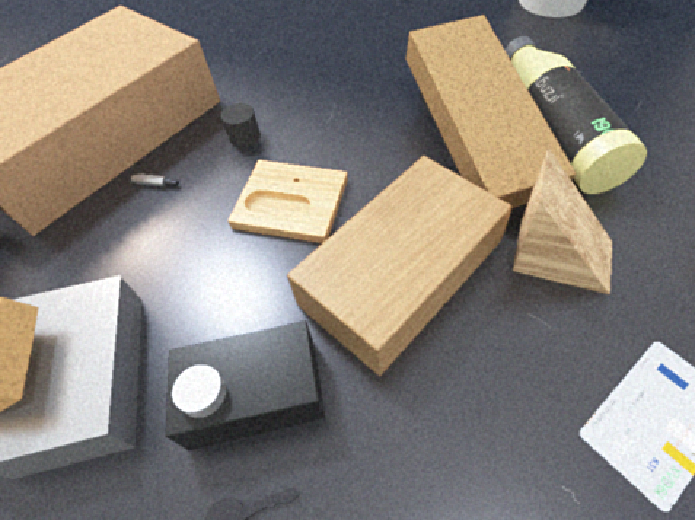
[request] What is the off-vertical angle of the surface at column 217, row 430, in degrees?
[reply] 2
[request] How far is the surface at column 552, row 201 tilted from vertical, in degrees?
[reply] 41
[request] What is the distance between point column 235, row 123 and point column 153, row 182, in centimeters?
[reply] 8.5
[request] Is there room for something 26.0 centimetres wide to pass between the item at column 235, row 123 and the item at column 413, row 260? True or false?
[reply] false
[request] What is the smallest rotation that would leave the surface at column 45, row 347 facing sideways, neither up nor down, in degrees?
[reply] 90
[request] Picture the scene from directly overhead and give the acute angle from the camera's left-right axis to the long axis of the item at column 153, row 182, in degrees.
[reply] 11
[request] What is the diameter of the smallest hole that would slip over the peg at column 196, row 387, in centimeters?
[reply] 2.5
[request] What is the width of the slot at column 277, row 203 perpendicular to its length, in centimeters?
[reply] 2.4
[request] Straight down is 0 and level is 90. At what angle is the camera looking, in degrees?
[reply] 34
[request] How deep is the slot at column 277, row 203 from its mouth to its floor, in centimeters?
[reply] 0.7
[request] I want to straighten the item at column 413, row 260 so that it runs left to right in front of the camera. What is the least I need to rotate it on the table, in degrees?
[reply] 46
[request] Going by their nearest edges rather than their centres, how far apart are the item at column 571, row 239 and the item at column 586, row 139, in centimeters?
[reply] 3.3
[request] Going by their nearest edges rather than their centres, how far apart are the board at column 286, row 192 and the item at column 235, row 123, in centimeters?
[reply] 3.0
